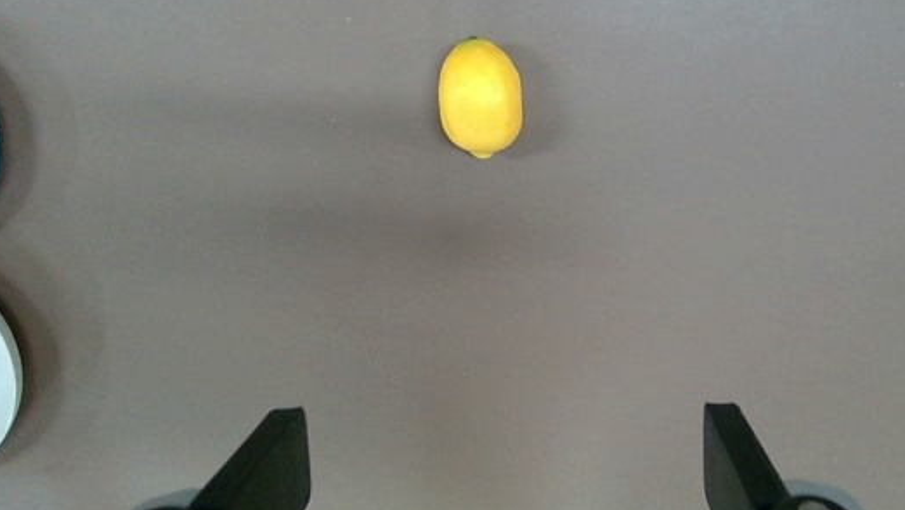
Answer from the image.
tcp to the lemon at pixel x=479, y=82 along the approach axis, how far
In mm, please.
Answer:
337mm.
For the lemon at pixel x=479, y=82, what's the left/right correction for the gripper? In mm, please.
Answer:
38mm left.
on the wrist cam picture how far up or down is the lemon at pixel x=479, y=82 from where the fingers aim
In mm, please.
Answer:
87mm up.
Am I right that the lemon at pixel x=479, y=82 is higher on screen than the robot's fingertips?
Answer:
Yes.
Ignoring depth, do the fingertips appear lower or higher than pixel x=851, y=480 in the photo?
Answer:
Higher.
